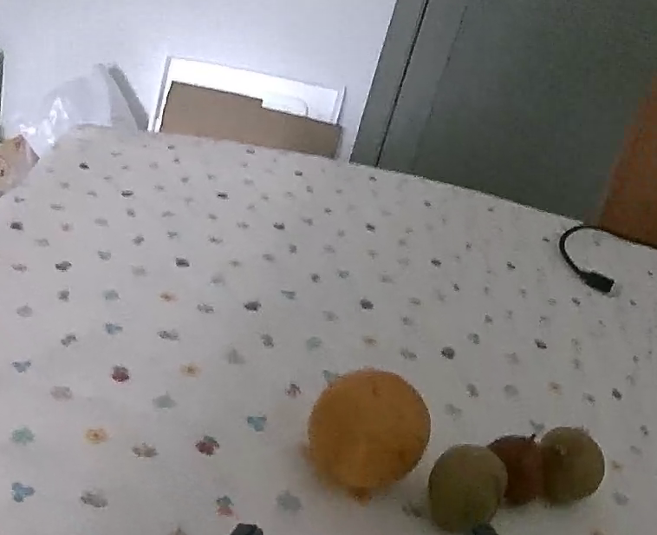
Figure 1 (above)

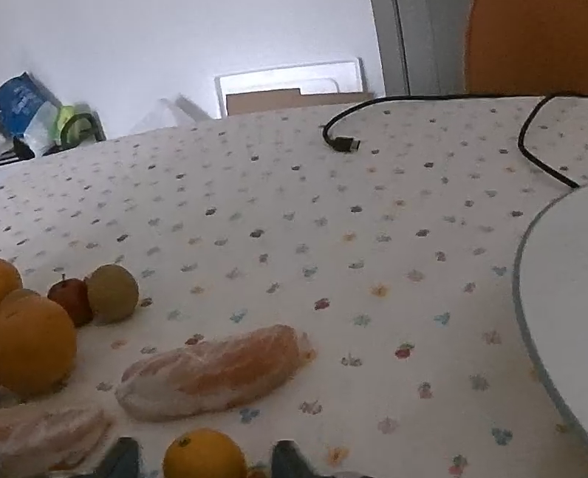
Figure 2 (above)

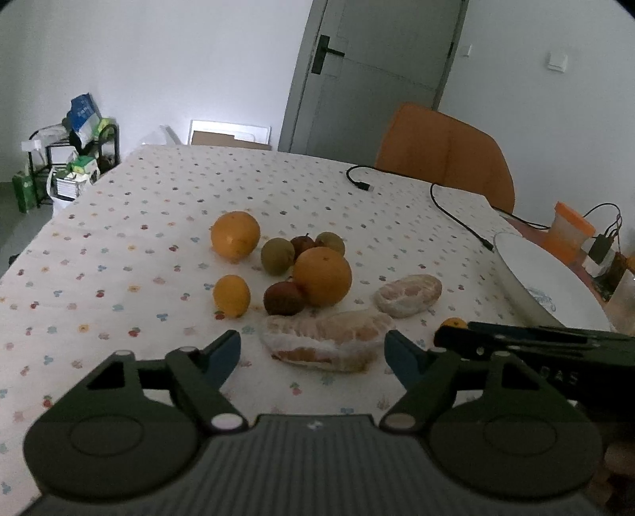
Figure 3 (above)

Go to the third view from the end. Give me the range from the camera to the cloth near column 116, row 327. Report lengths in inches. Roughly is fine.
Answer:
Roughly 10 inches from the viewpoint.
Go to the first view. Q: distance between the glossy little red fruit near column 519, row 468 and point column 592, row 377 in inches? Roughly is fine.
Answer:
Just about 4 inches.
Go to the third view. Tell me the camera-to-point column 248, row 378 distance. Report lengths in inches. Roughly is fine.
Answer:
That's 6 inches.
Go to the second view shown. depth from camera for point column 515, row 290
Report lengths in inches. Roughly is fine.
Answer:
The camera is 6 inches from point column 515, row 290.
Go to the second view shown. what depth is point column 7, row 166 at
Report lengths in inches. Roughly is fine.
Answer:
Roughly 74 inches.
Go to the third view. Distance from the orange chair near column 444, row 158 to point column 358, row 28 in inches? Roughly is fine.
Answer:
Looks like 43 inches.
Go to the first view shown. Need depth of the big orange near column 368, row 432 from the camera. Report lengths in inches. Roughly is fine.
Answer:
Looks like 7 inches.
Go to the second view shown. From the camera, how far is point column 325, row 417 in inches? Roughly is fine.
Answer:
It's roughly 7 inches from the lens.
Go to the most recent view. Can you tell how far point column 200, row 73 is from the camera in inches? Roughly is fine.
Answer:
Depth: 49 inches.
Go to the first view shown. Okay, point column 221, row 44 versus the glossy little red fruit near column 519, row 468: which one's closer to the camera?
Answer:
The glossy little red fruit near column 519, row 468 is the nearer one.
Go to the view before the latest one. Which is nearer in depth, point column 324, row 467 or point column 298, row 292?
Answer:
Should be point column 324, row 467.
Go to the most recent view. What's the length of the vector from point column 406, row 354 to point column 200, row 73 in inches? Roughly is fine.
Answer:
I get 66 inches.
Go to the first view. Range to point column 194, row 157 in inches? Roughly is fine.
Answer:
The camera is 17 inches from point column 194, row 157.
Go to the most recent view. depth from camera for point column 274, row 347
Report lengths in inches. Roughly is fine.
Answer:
About 6 inches.
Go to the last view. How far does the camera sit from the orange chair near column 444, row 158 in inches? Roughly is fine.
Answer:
Around 29 inches.
